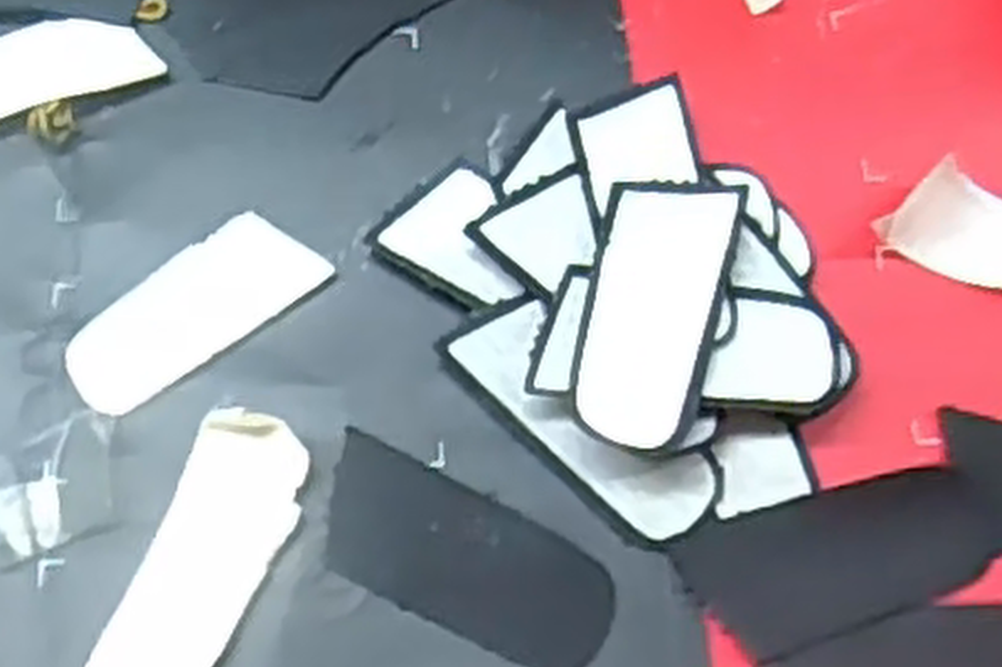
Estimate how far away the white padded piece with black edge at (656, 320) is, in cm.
32.9
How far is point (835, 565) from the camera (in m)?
0.322
